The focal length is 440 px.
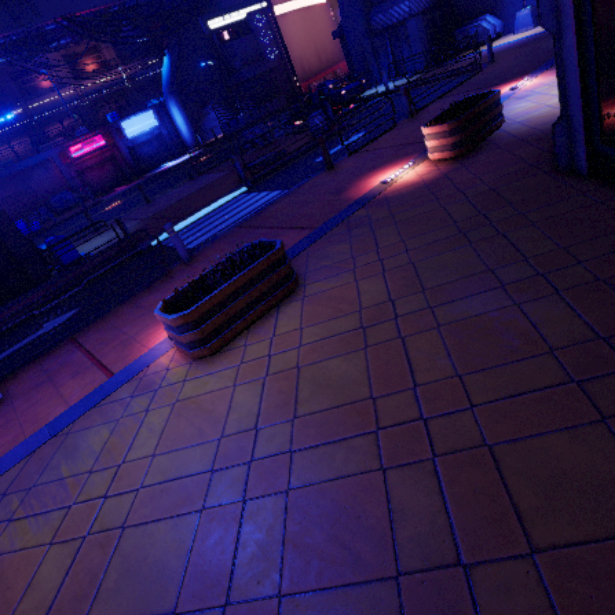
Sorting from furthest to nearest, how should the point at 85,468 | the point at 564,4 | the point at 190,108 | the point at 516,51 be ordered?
1. the point at 190,108
2. the point at 516,51
3. the point at 564,4
4. the point at 85,468

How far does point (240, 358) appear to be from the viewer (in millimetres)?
6238

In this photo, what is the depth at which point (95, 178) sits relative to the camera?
38.6 metres

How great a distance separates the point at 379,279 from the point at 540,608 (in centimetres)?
455

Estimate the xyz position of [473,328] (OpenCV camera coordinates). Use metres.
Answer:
(1.84, 0.22, 4.92)

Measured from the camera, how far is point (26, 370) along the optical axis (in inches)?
353

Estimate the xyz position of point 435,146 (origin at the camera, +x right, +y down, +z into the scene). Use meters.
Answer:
(2.94, -3.72, 10.08)

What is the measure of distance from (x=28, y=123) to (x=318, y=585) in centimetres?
4711

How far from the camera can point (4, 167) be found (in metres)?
33.8

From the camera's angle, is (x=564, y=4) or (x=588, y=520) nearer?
(x=588, y=520)

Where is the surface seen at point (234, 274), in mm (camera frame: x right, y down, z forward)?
(-1147, -525, 6874)

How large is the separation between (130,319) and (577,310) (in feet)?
26.1

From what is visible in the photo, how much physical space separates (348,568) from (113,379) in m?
5.25

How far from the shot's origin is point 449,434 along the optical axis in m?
3.88

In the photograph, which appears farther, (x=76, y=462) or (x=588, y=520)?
(x=76, y=462)

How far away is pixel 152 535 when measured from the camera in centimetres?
417

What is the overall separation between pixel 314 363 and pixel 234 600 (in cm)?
267

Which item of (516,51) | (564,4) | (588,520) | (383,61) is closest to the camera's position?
(588,520)

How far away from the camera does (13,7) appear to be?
668 inches

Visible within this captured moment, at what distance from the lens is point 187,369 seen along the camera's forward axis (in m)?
6.53

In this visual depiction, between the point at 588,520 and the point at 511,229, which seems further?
the point at 511,229

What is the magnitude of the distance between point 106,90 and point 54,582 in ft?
158

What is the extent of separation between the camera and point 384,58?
26.7 m
